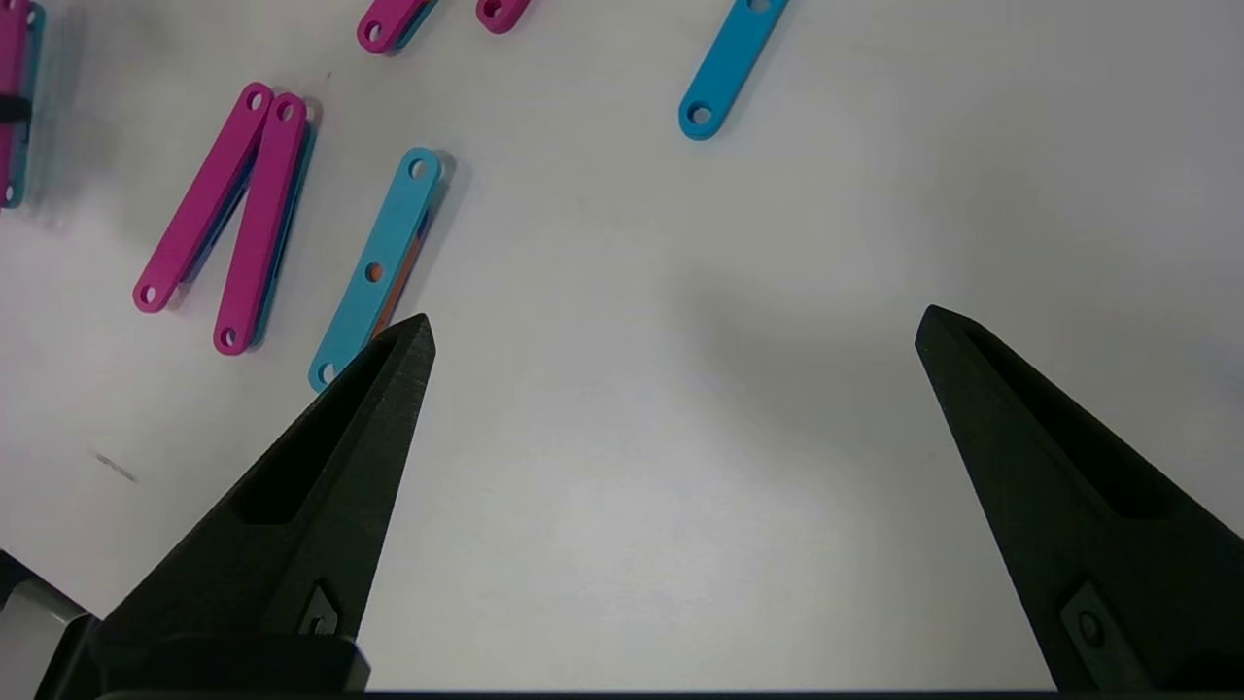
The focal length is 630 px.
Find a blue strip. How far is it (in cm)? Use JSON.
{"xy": [412, 191], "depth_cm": 28.0}
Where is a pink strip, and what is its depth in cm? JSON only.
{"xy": [235, 144], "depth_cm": 30.8}
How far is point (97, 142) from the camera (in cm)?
35.0
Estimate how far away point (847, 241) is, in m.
0.243
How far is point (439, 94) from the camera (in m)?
0.294
